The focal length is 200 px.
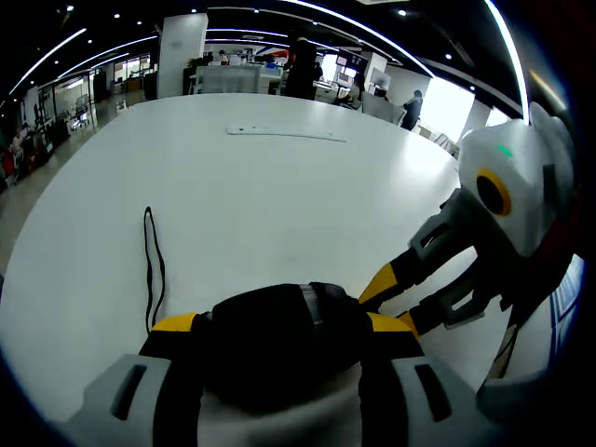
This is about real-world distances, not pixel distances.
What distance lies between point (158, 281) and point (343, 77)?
406.7 cm

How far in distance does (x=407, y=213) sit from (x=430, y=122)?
19.398ft

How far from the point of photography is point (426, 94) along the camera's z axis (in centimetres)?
356.3

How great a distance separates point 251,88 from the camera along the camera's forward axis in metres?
1.23

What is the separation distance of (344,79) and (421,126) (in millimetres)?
2751

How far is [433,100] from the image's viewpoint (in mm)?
3483

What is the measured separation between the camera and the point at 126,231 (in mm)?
157

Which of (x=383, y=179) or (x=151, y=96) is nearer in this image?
(x=383, y=179)

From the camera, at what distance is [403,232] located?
249 mm

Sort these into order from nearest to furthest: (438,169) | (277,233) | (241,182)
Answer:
(277,233), (241,182), (438,169)

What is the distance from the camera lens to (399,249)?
8.73 inches

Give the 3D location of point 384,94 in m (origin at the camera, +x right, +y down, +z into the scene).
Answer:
(2.083, -2.961, 3.257)

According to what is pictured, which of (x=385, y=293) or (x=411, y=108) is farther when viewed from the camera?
(x=411, y=108)

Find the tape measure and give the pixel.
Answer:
[280,345]

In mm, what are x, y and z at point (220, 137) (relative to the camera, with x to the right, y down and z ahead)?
(-139, -180, 344)

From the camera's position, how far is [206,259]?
162 millimetres

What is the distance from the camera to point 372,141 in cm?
55.3

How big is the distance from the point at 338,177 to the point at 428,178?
37.1 cm
